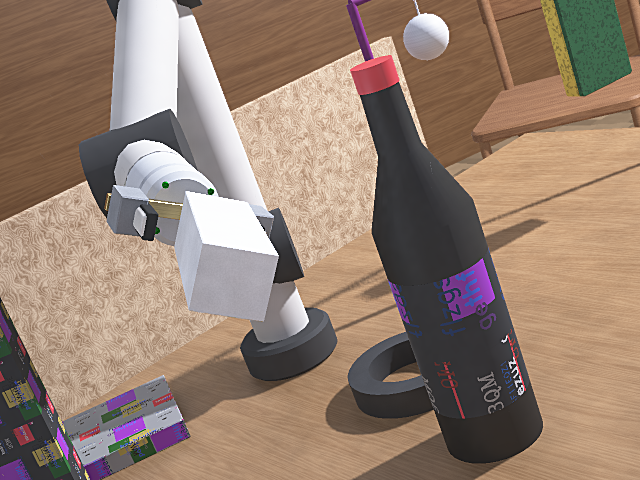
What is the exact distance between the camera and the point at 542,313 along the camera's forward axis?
35.47 inches

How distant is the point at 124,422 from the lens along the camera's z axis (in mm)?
947

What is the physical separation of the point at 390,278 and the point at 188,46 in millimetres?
352

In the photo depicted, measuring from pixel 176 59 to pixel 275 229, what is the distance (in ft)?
0.61

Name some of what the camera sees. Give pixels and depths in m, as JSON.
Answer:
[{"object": "block", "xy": [224, 258], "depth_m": 0.542}, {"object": "ball", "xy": [426, 37], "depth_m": 0.968}]

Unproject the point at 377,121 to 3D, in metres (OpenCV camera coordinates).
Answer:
(0.039, -0.080, 0.652)

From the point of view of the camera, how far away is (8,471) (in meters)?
0.81

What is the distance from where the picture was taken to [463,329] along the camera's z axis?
0.67 m

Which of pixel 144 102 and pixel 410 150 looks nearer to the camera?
pixel 410 150

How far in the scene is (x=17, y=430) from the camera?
0.80m

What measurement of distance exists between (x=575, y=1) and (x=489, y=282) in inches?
18.89

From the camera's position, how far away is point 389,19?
3.71 m

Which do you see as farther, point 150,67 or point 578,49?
point 578,49

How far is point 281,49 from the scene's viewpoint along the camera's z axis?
3577 mm

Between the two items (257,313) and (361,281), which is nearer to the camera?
(257,313)

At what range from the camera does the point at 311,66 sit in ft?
11.91

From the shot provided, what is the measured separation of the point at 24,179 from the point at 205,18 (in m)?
0.86

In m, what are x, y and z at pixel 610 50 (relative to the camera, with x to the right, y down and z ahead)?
(0.320, -0.209, 1.060)
